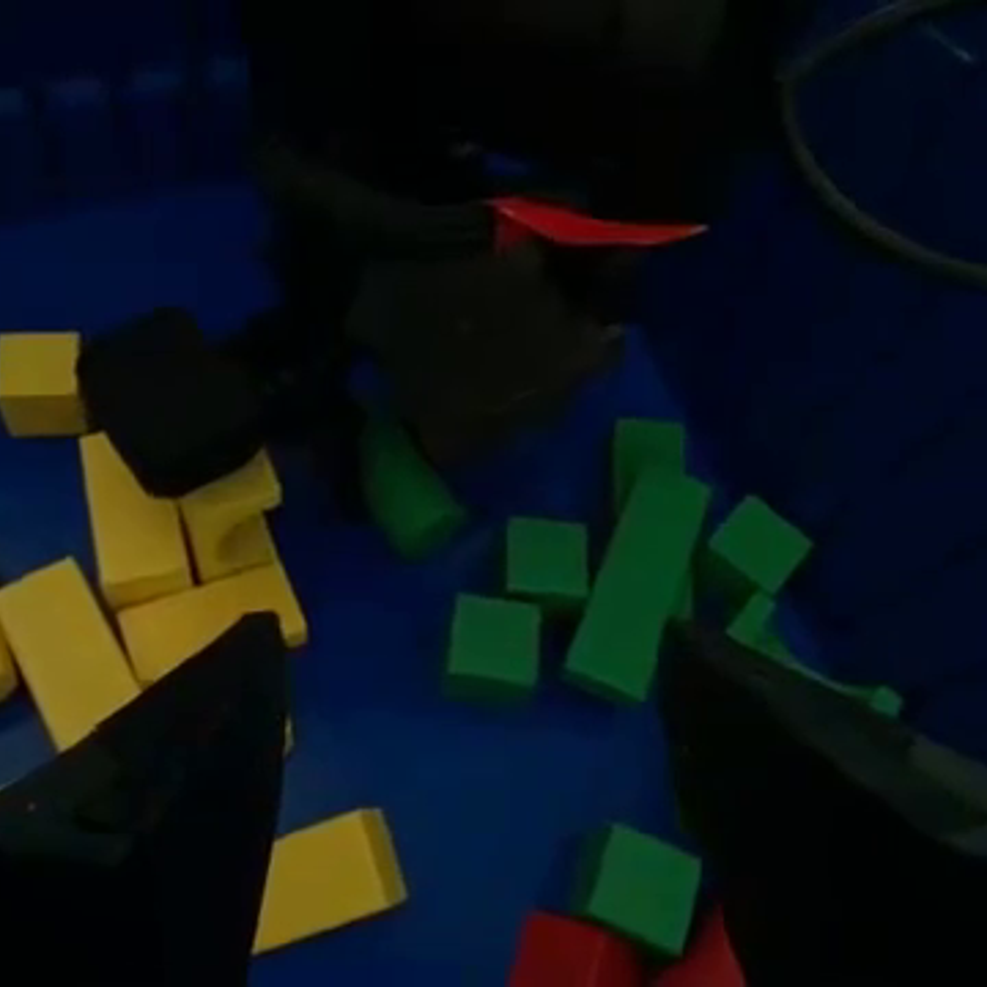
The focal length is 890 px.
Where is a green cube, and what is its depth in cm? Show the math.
Location: (546, 544)
Edge pixels: (546, 522), (546, 607)
Span in pixels = 607 − 522 = 85 px
Physical span ≈ 3.1 cm
Depth = focal length × physical span ÷ span in pixels = 890 × 3.1 ÷ 85 = 32.5 cm
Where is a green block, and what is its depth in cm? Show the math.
Location: (637, 881)
Edge pixels: (583, 861), (693, 911)
Span in pixels = √((693 − 583)² + (911 − 861)²) = 121 px
Physical span ≈ 3.6 cm
Depth = focal length × physical span ÷ span in pixels = 890 × 3.6 ÷ 121 = 26.5 cm
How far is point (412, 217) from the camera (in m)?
0.219
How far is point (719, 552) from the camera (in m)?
0.331
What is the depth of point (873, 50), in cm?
25.4
